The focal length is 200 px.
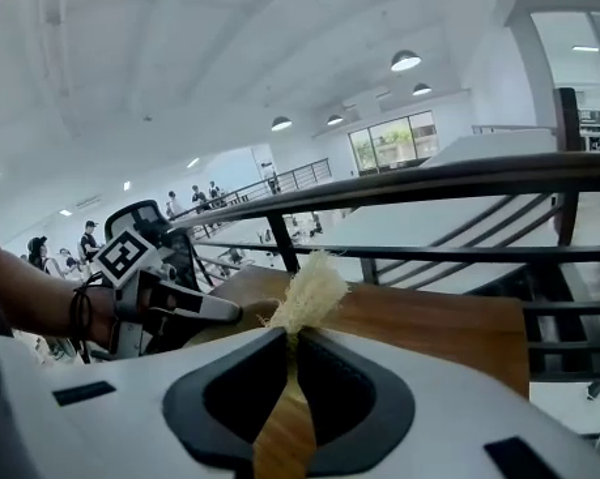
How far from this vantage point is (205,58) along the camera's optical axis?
257.4cm

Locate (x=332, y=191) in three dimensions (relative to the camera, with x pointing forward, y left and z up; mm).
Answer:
(573, -98, 144)

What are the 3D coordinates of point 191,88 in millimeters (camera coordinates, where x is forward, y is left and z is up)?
(3235, 2323, 3278)

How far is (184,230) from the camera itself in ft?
3.341

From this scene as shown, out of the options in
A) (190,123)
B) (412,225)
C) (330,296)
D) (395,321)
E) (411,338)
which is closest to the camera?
(330,296)

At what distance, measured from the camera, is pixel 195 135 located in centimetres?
415.6

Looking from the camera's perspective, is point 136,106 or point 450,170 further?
point 136,106

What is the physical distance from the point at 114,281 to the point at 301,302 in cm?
21.5

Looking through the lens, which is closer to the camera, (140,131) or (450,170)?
(450,170)

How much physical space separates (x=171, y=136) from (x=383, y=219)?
4.816 m

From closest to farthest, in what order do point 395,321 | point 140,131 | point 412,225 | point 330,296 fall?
1. point 330,296
2. point 395,321
3. point 412,225
4. point 140,131

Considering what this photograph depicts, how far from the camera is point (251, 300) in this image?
0.678 m

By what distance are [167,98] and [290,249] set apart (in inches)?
190.17

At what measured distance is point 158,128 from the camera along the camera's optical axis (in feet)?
11.381

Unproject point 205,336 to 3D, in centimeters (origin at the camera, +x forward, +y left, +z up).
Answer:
(21.5, 11.5, -12.0)

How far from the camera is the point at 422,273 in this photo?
2019 mm

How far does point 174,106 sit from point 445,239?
552.3 centimetres

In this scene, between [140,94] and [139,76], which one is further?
[140,94]

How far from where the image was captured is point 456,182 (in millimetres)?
358

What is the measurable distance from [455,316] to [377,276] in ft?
7.138

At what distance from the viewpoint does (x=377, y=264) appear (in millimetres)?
2429

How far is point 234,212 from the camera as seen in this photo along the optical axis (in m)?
0.965

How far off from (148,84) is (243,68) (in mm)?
1991
